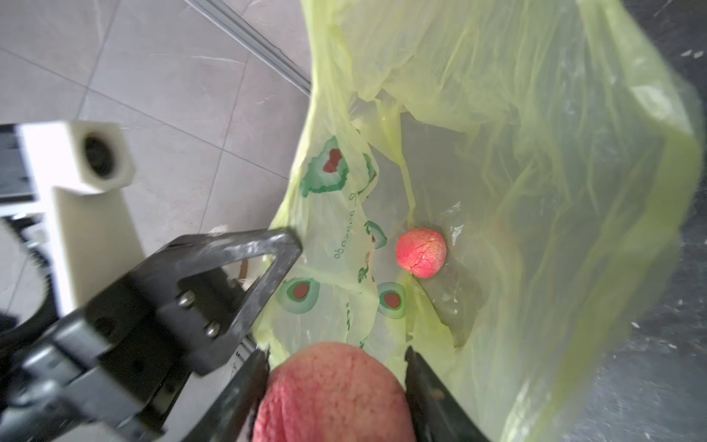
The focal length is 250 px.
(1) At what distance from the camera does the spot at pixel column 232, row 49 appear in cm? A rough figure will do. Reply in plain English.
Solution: The spot at pixel column 232, row 49 appears at a camera distance of 64 centimetres.
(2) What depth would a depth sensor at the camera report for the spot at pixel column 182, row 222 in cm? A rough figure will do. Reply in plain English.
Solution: The spot at pixel column 182, row 222 has a depth from the camera of 58 centimetres.
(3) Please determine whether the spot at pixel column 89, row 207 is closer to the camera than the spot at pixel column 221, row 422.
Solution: No
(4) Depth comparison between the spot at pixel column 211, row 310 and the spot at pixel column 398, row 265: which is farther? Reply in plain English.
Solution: Out of the spot at pixel column 211, row 310 and the spot at pixel column 398, row 265, the one further from the camera is the spot at pixel column 398, row 265.
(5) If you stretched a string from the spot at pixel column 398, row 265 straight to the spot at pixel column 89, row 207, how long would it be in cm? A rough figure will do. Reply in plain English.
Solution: The direct distance between the spot at pixel column 398, row 265 and the spot at pixel column 89, row 207 works out to 35 centimetres.
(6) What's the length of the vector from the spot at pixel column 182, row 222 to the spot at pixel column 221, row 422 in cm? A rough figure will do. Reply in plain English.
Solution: The direct distance between the spot at pixel column 182, row 222 and the spot at pixel column 221, row 422 works out to 63 centimetres.
